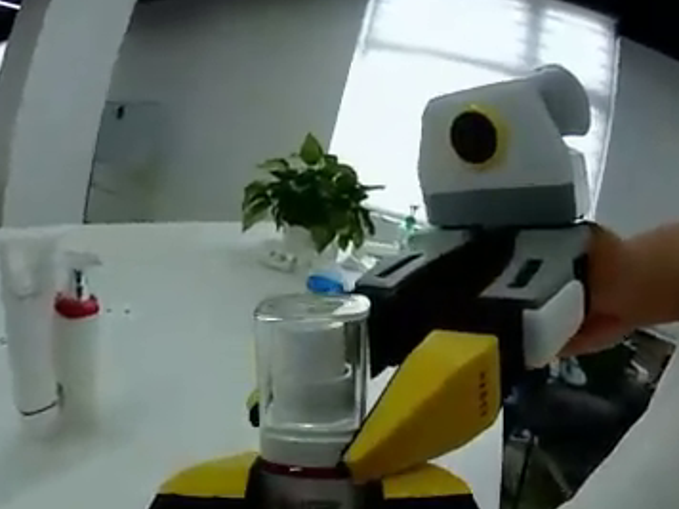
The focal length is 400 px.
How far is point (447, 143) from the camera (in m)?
0.17
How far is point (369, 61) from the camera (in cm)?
239.8
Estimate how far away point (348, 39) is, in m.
2.39
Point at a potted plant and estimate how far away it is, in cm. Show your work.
Location: (313, 197)
Edges: (284, 238), (343, 164)
Apparent size = √((343 − 284)² + (238 − 164)²) = 95 px
Physical size ≈ 27.2 cm
Distance = focal length × physical size ÷ apparent size = 400 × 27.2 ÷ 95 = 114.5 cm
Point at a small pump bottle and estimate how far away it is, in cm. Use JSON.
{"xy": [313, 365], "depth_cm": 9.2}
